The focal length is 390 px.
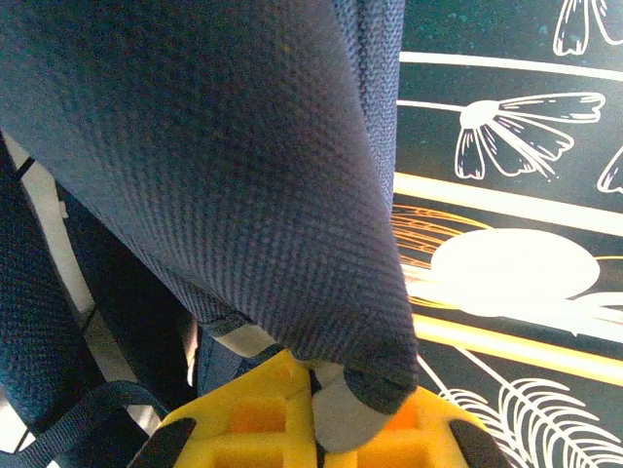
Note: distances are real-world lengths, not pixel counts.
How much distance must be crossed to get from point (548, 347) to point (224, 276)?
2.537ft

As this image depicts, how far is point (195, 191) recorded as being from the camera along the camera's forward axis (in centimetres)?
6.1

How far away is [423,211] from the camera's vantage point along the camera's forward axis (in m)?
0.569

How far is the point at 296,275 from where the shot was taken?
66mm

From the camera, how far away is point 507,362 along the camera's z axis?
670 millimetres

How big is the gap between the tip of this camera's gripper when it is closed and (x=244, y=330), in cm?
2.1

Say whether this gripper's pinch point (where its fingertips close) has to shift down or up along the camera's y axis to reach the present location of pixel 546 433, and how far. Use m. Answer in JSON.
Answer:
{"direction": "down", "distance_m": 0.283}

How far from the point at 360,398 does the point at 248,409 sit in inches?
0.84

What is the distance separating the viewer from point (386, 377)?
0.208 ft

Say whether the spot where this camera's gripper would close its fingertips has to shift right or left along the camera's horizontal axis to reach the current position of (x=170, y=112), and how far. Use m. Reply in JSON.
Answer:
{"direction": "left", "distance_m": 0.021}

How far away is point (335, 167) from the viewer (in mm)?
64

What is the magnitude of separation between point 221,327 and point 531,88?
1.289 feet

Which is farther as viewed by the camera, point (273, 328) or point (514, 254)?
point (514, 254)

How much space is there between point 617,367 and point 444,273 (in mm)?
327

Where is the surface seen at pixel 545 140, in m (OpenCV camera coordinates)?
(0.255, -0.103, 0.412)

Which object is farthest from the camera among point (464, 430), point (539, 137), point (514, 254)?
point (514, 254)

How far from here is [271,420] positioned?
72mm

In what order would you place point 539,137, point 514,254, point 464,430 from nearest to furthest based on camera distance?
1. point 464,430
2. point 539,137
3. point 514,254

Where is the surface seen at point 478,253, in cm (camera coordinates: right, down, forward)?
(27.6, 2.9, 62.6)

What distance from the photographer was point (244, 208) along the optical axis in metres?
0.062

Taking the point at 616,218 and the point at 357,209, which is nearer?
the point at 357,209

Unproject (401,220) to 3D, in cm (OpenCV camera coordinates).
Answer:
(14.5, -2.4, 60.6)

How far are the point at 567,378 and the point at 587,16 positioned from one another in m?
0.586

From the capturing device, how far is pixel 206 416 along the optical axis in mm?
64

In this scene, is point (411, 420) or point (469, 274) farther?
point (469, 274)

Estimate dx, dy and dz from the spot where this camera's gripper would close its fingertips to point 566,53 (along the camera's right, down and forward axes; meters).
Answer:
(0.221, -0.193, 0.237)

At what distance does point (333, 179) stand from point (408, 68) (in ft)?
1.198
